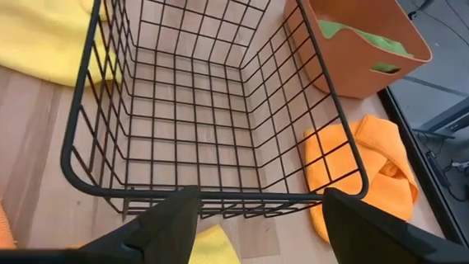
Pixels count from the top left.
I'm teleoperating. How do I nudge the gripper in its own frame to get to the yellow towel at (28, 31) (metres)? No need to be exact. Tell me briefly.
Estimate: 0.23m to the left, 0.07m up and 0.21m forward.
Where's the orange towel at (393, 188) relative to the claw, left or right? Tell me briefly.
Right, judging by the image.
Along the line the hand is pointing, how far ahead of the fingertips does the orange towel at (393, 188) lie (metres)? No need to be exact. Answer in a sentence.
It's 0.22m.
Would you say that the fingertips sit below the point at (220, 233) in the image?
No.
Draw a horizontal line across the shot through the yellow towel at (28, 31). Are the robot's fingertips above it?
No.
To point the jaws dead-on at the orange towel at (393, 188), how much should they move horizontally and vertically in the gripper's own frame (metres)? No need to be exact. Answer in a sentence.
The sideways and vertical offset from the gripper's axis to the orange towel at (393, 188) is 0.20m to the right and 0.12m down.
